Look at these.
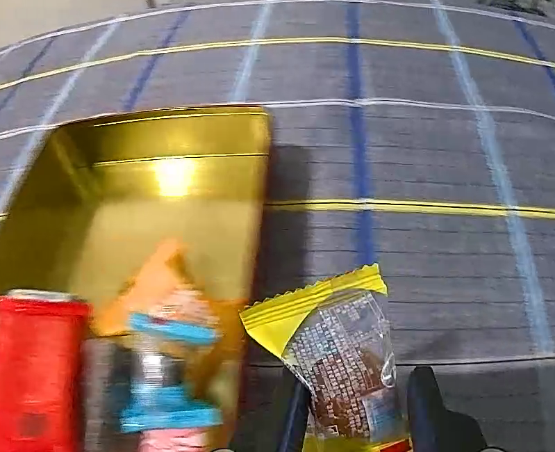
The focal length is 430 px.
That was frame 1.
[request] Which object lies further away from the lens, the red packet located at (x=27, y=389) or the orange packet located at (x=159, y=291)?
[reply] The orange packet.
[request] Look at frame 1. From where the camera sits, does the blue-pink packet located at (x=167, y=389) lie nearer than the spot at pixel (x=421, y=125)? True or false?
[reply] True.
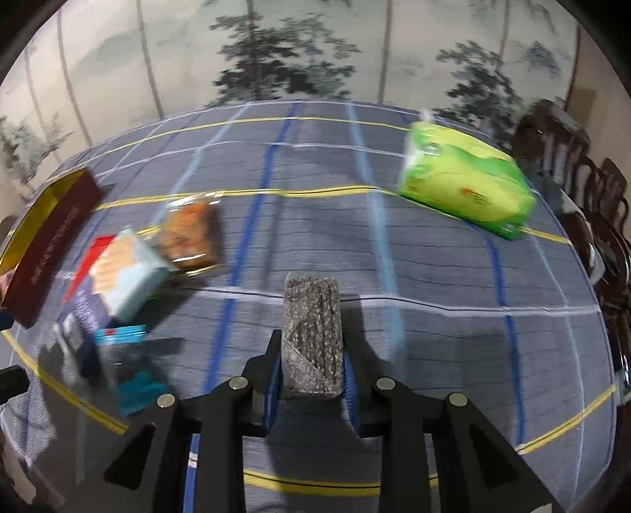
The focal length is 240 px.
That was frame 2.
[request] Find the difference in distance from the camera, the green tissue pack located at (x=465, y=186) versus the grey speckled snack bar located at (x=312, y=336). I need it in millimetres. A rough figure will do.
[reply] 67 mm.
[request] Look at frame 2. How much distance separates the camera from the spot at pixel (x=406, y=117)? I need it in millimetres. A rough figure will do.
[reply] 368 mm.
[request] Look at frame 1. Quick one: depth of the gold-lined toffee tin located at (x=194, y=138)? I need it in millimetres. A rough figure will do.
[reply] 299 mm.
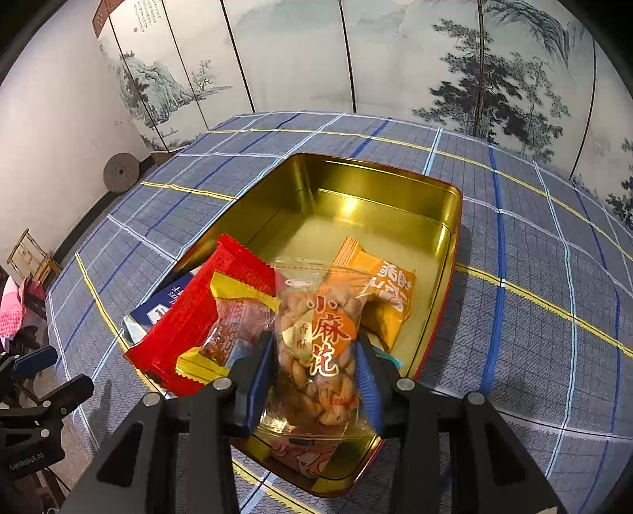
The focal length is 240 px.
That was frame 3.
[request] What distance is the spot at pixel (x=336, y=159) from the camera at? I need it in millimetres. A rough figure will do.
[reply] 220 mm.
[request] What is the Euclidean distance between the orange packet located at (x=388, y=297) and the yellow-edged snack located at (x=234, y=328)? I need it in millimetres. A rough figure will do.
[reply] 89 mm.
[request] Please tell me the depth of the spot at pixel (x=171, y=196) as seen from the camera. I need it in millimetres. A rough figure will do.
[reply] 337 mm.
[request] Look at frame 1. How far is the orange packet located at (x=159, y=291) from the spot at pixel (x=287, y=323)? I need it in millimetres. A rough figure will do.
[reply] 116 mm.
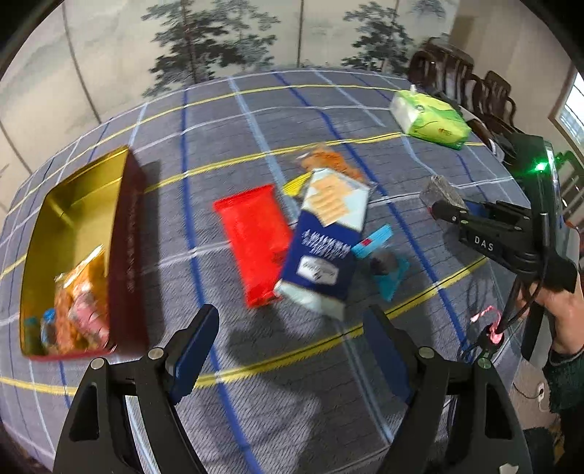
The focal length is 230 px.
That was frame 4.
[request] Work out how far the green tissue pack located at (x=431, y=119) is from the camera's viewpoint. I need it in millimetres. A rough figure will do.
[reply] 266 mm.
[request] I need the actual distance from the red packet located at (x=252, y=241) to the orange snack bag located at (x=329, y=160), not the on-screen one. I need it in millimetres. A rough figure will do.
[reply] 119 mm.
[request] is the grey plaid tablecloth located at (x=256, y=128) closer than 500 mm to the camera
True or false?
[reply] True.
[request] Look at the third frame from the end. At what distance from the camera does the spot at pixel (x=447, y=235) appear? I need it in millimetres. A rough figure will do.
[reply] 177 mm.
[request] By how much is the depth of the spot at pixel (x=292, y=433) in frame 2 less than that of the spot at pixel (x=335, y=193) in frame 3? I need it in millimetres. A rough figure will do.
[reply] 154 mm.
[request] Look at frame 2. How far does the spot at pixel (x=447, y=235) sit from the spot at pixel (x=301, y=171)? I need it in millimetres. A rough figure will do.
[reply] 153 mm.
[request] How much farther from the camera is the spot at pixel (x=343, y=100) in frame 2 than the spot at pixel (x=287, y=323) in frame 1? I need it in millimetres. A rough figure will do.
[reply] 292 mm.
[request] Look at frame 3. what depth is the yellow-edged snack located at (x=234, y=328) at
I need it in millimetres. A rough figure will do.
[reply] 113 mm.
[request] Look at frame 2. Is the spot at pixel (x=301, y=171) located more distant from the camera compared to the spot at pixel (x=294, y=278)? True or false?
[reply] True.
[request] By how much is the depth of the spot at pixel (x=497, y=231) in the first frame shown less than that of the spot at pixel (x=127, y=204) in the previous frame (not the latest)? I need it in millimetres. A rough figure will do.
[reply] 118 mm.
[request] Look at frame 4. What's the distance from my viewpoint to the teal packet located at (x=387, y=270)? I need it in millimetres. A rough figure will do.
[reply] 180 mm.
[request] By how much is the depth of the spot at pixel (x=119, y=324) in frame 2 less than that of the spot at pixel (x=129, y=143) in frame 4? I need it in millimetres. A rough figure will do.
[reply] 164 mm.
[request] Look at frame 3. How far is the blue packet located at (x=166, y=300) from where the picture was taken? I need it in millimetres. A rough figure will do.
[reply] 145 mm.
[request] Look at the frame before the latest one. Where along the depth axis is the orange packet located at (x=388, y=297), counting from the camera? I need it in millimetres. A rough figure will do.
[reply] 139 mm.
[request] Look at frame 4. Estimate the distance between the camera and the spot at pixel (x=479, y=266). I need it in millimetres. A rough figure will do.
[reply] 194 mm.
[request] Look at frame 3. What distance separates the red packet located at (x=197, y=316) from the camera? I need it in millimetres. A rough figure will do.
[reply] 122 mm.
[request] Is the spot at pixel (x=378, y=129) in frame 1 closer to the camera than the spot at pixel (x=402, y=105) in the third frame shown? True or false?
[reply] True.
